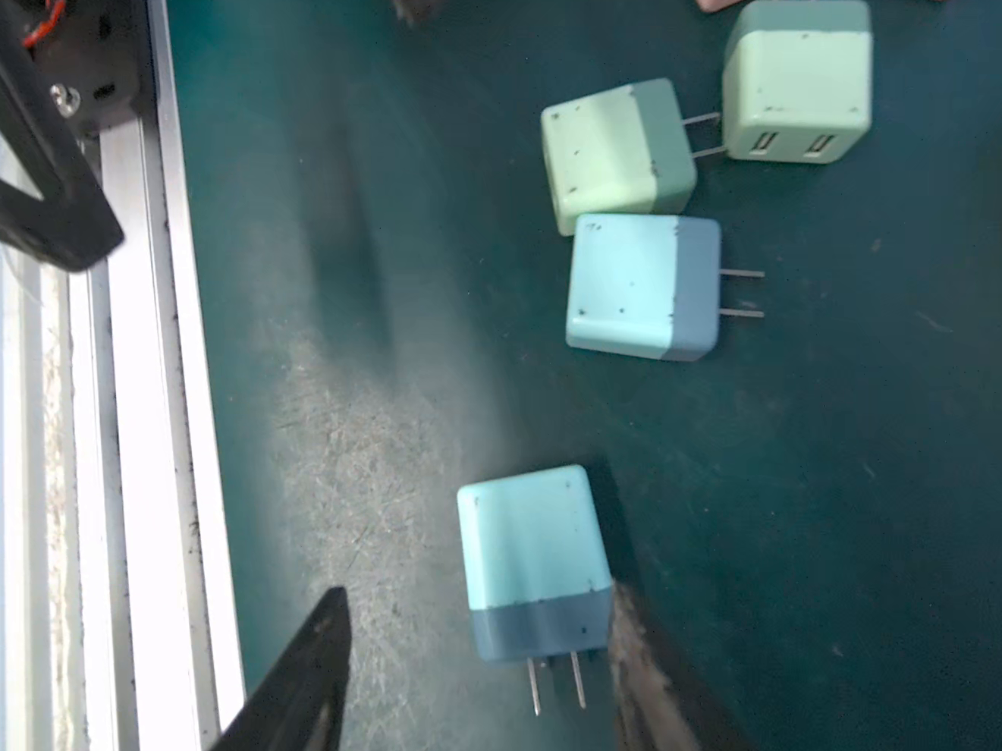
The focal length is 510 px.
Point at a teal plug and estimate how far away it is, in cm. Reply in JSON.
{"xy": [531, 563], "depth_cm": 14.8}
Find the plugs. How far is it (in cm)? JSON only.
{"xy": [641, 287], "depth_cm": 16.2}
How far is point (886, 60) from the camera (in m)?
0.196
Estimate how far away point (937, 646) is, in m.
0.151
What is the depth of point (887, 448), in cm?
16.5
